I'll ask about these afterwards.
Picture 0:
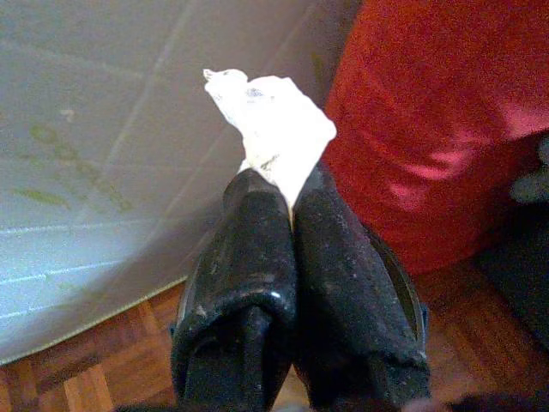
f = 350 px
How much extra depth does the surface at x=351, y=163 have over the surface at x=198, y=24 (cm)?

9.2 cm.

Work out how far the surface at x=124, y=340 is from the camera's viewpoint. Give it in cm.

It's about 67.8 cm away.

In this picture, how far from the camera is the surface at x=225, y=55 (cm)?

27.5 cm from the camera.

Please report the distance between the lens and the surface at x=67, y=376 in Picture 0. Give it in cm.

Depth: 66.1 cm.

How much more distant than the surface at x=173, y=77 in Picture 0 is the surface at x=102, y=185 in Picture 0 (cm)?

That's about 6.7 cm.

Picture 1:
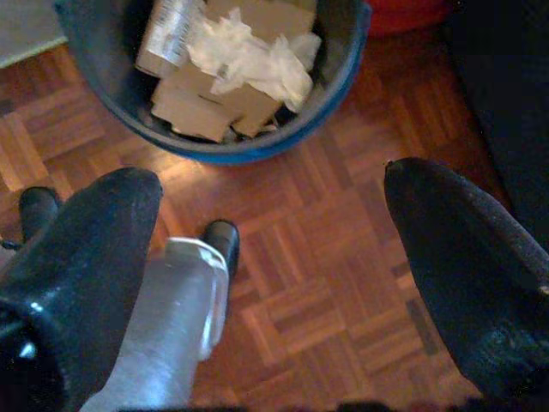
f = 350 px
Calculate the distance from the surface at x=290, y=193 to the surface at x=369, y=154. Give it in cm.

Estimated: 16.0 cm.

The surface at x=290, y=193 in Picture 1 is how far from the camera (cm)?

I'd say 63.5 cm.

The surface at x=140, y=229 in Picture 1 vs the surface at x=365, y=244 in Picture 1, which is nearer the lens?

The surface at x=140, y=229 in Picture 1.

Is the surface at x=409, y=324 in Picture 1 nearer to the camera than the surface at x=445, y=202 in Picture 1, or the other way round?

The surface at x=445, y=202 in Picture 1 is nearer.

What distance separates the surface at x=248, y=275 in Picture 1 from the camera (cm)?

64.8 cm from the camera.

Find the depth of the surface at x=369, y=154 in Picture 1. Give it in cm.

Around 63.7 cm.

